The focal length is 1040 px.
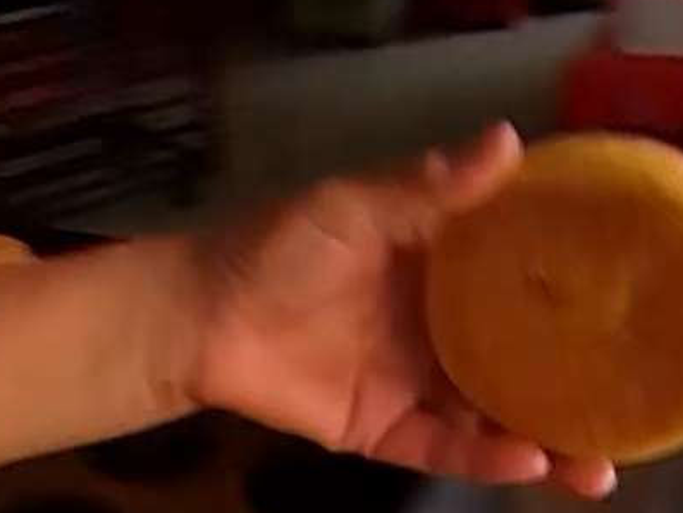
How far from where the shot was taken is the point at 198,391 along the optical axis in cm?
34.6

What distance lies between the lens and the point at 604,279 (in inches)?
12.20

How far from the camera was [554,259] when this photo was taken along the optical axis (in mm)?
311

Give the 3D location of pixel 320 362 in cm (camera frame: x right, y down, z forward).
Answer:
(-0.7, 3.6, 35.7)

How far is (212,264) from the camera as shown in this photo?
339mm

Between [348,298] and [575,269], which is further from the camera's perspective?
[348,298]

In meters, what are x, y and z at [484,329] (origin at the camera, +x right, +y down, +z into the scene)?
(0.045, 0.024, 0.341)

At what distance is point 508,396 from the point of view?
346 millimetres

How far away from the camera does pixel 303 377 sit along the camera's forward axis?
35.5 cm

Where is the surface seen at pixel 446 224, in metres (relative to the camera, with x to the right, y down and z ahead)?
(0.032, -0.010, 0.331)

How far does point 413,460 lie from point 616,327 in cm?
8.5

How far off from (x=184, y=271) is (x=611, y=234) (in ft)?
0.433

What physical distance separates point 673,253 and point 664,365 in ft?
0.108

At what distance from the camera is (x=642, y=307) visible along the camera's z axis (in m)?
0.309

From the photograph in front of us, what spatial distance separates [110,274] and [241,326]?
0.047m

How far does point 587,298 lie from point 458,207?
0.046 m

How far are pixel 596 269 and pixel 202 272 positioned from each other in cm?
12.2

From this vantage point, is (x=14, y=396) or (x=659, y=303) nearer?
(x=659, y=303)

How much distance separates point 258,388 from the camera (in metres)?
0.349

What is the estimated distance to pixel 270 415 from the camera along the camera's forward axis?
35.3 centimetres
